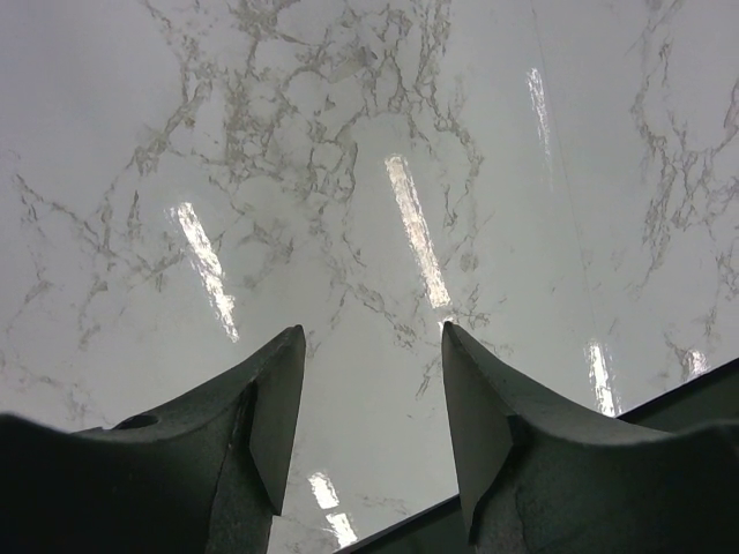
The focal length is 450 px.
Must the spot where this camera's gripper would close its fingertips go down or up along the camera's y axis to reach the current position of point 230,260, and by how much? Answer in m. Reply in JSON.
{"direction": "up", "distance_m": 0.029}

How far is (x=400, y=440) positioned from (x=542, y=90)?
0.242 metres

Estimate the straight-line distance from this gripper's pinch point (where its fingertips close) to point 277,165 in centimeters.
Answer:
13.6

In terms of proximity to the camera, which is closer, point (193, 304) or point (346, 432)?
point (193, 304)

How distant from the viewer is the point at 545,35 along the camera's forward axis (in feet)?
0.860

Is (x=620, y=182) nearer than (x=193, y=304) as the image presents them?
No

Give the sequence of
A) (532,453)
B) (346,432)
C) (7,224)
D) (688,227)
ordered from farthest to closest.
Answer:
(688,227) > (346,432) > (7,224) > (532,453)

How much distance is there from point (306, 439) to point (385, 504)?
0.269 ft

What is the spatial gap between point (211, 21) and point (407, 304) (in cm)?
18.6

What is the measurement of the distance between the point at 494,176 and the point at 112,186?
213 millimetres

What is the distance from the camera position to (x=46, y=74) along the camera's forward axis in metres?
0.211

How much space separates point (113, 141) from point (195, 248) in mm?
66

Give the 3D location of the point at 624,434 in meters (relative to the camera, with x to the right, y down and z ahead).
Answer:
(0.037, 0.023, 0.066)

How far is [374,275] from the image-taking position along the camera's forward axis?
275 mm

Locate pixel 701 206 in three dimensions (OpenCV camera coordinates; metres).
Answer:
(0.232, -0.052, 0.319)

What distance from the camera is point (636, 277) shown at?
12.68 inches

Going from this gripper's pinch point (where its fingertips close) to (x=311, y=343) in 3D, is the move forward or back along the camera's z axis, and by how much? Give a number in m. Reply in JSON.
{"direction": "forward", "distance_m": 0.128}

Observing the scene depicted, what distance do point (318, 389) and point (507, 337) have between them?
132 millimetres

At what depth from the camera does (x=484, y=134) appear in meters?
0.269

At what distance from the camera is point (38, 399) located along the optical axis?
9.75 inches

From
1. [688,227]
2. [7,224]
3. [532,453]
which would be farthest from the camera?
[688,227]

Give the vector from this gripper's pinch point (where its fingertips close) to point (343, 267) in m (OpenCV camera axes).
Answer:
(-0.018, -0.025, 0.120)

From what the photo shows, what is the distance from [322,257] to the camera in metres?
0.265

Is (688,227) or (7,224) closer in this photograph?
(7,224)

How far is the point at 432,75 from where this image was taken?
253mm

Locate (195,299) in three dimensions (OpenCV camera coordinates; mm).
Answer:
(-102, 12, 254)

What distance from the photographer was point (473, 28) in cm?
25.2
